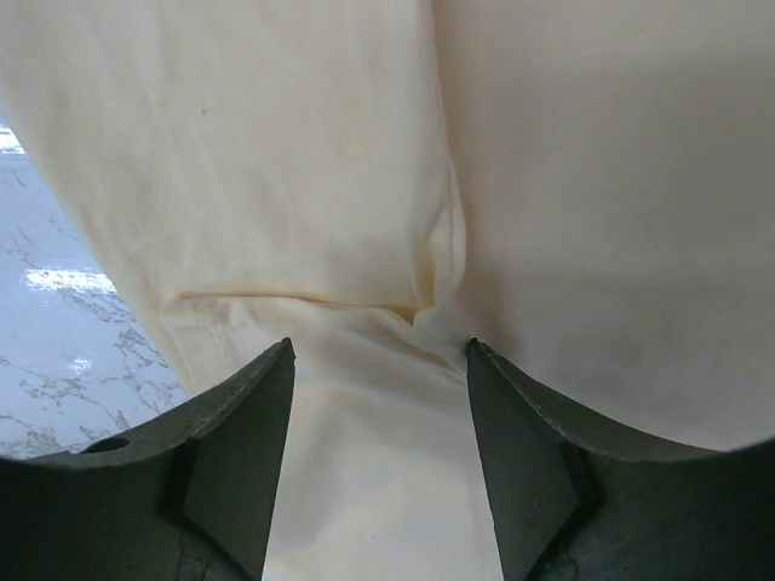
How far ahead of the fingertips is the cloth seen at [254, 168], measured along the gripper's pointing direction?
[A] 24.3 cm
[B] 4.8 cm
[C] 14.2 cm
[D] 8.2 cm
B

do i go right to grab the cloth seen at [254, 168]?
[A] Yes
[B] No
B

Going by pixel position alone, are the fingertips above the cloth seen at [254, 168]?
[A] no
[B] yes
A

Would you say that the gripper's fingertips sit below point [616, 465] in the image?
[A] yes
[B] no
B

